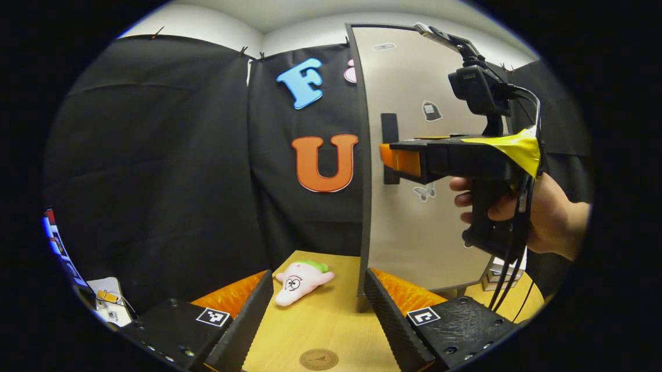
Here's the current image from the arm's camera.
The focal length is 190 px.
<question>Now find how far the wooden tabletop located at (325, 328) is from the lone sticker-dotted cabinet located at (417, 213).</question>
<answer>Approximately 15.1 inches.</answer>
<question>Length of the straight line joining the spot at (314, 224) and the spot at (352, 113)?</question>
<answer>Approximately 25.5 inches.</answer>
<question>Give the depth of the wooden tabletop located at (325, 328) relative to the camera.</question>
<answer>Approximately 12.8 inches.</answer>
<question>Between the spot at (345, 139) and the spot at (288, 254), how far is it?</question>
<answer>Approximately 29.7 inches.</answer>
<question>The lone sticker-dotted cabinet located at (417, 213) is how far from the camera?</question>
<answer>Approximately 12.7 inches.</answer>
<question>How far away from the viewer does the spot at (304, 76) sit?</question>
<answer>Approximately 33.4 inches.</answer>
